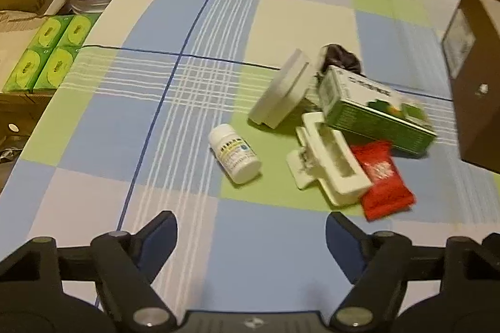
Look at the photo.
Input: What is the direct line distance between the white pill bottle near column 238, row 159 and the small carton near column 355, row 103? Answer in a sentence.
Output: A string stretched from the white pill bottle near column 238, row 159 to the small carton near column 355, row 103 would measure 0.108 metres.
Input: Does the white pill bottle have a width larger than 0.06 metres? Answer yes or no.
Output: No
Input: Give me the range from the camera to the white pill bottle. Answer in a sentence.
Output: The white pill bottle appears at a camera distance of 0.272 metres.
